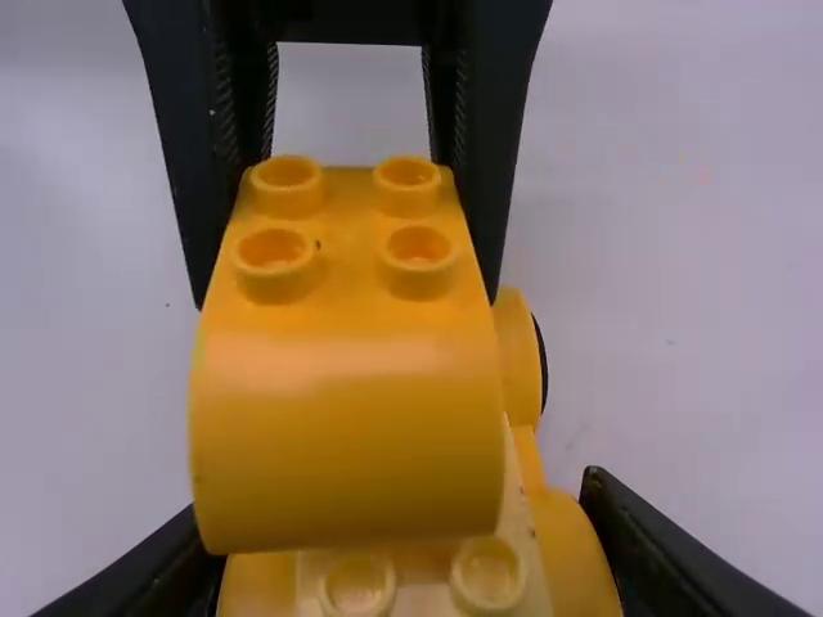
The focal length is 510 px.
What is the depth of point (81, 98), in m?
0.218
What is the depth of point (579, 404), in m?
0.124
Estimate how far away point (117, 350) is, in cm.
13.3
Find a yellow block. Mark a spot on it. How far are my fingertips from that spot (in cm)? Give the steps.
Where the fingertips would meet: pixel (416, 499), depth ≈ 9.5 cm
Yellow block: pixel (347, 397), depth ≈ 5.3 cm
Ahead = object depth − fingertip depth = 5.3 − 9.5 = -4.2 cm
Right of the fingertips ≈ -0.7 cm
Down from the fingertips ≈ -2.6 cm
Total distance = √(ahead² + right² + down²) = √((-4.2)² + (-0.7)² + (-2.6)²) = 5.0 cm
